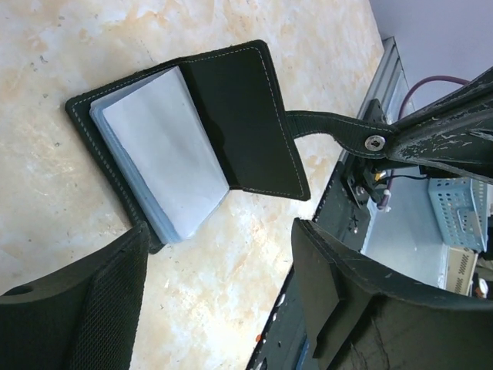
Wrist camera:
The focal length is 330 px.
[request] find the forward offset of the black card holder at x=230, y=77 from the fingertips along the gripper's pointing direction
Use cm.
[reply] 8.9
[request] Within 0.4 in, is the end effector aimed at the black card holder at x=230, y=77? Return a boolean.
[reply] false
